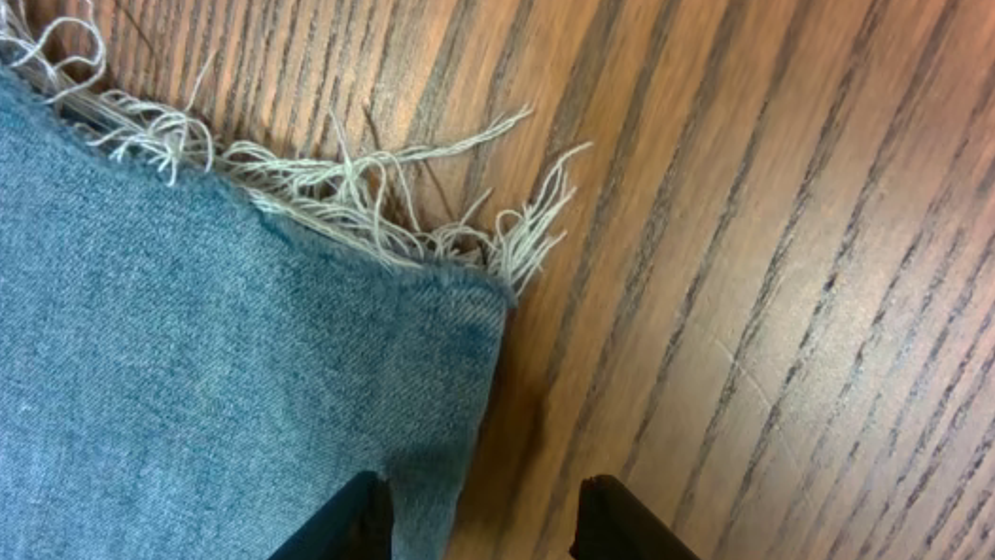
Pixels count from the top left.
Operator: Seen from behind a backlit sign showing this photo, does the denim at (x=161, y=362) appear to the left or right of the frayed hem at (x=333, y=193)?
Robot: right
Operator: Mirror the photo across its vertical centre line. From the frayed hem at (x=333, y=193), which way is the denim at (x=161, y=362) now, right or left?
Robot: right
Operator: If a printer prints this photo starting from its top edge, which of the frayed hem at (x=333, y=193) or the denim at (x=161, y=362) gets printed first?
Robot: the frayed hem
